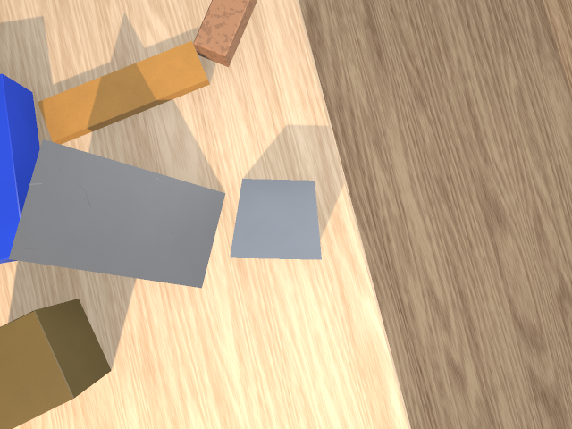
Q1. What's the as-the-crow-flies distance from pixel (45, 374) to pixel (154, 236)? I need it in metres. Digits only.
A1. 0.095

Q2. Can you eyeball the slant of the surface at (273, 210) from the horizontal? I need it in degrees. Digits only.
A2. 49

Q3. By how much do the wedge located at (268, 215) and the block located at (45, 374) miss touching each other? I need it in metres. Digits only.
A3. 0.109

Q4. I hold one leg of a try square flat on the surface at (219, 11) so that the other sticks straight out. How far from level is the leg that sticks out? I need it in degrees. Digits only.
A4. 90

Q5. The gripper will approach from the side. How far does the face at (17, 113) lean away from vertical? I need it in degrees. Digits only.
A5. 0

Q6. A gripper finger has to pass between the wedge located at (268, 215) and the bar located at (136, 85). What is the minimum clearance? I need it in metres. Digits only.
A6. 0.070

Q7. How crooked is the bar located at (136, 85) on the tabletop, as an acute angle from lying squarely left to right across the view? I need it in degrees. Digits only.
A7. 23

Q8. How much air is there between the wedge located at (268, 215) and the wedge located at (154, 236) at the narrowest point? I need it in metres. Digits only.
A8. 0.011

